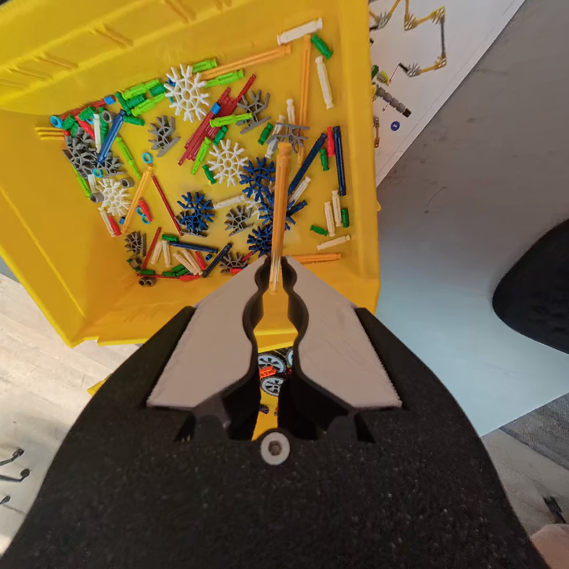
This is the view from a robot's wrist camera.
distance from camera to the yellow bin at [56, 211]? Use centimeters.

roughly 23.7 cm

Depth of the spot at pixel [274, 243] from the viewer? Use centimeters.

roughly 14.5 cm

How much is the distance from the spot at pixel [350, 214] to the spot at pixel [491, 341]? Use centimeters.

roughly 21.8 cm

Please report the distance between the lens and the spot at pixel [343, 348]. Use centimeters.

roughly 8.0 cm

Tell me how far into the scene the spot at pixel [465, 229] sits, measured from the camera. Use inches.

roughly 9.5 in

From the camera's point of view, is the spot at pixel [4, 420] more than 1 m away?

yes

